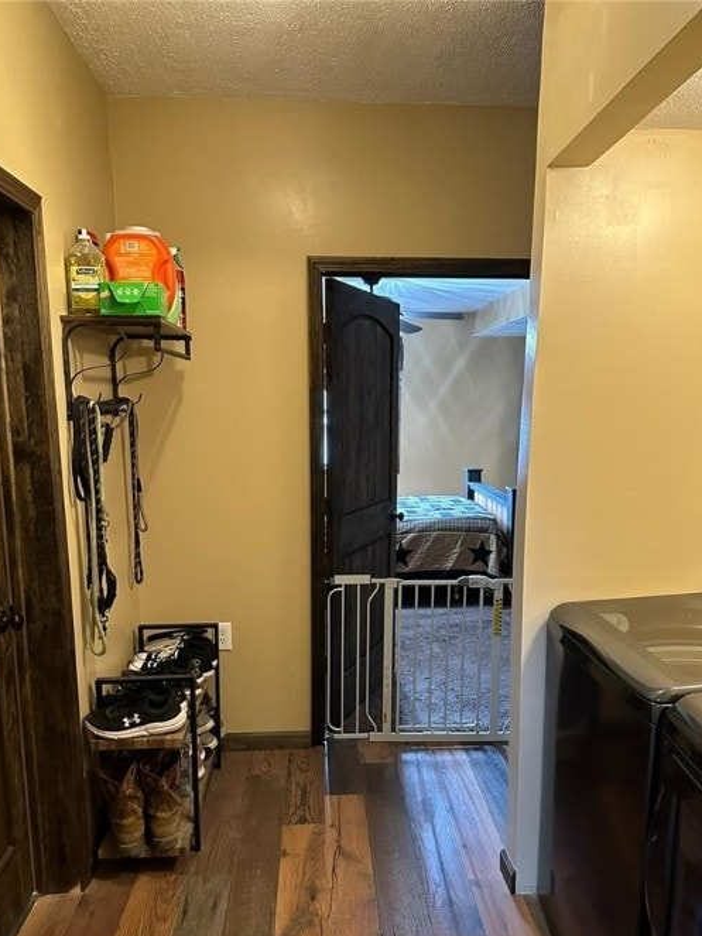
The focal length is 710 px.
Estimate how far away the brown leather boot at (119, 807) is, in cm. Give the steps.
Edge pixels: (119, 765), (136, 854)
Physical span across the view ≈ 28.0 cm
Apparent span = √((136 - 119)² + (854 - 765)²) = 91 px
Depth = focal length · physical span / apparent span = 710 · 28.0 / 91 = 218.5 cm
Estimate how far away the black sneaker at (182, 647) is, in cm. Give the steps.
Edge pixels: (136, 656), (219, 650)
Physical span across the view ≈ 32.1 cm
Apparent span = √((219 - 136)² + (656 - 650)²) = 83 px
Depth = focal length · physical span / apparent span = 710 · 32.1 / 83 = 274.6 cm
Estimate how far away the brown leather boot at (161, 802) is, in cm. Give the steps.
Edge pixels: (155, 755), (168, 851)
Physical span across the view ≈ 30.3 cm
Apparent span = √((168 - 155)² + (851 - 755)²) = 97 px
Depth = focal length · physical span / apparent span = 710 · 30.3 / 97 = 221.8 cm
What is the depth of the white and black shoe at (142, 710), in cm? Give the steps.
Edge pixels: (85, 720), (187, 708)
Physical span across the view ≈ 31.6 cm
Apparent span = √((187 - 85)² + (720 - 708)²) = 103 px
Depth = focal length · physical span / apparent span = 710 · 31.6 / 103 = 217.8 cm
